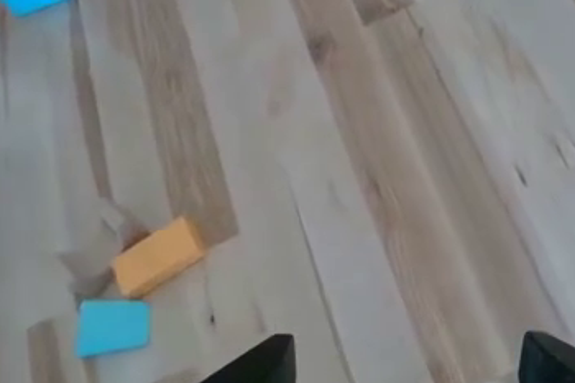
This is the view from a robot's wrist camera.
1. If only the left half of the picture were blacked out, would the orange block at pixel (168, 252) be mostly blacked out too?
yes
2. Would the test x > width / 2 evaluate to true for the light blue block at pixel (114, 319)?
no
